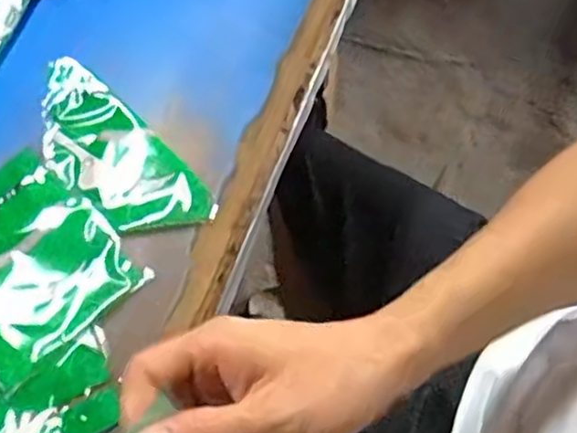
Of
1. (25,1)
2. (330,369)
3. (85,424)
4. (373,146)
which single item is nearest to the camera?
(330,369)

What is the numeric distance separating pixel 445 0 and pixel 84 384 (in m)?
1.405

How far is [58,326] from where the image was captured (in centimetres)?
41.0

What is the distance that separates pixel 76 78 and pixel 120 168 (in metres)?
0.078

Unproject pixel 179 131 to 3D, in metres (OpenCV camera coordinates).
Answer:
(-0.074, -0.058, 0.454)

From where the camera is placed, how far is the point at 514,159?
4.135 ft

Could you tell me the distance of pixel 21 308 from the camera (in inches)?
16.30

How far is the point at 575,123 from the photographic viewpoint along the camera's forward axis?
129.2 cm

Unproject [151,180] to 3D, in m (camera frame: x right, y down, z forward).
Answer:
(-0.091, -0.024, 0.440)

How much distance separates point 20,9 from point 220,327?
1.062 ft

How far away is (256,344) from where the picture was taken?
0.311 metres

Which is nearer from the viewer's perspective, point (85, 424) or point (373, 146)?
point (85, 424)

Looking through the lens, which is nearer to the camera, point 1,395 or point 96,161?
point 1,395

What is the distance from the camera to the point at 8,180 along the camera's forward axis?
0.449 metres

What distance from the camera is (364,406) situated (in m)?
0.310

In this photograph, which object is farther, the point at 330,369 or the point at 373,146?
the point at 373,146

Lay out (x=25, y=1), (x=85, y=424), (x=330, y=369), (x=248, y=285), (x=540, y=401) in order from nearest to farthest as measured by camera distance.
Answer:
(x=330, y=369), (x=85, y=424), (x=540, y=401), (x=25, y=1), (x=248, y=285)

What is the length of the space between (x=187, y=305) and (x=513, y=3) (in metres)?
1.358

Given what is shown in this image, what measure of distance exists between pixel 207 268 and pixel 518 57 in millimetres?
1429

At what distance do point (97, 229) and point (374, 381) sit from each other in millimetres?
211

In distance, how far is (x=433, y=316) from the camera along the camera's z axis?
0.331 metres

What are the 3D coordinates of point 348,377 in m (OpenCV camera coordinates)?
(0.028, 0.074, 0.309)

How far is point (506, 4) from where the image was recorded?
5.005 ft
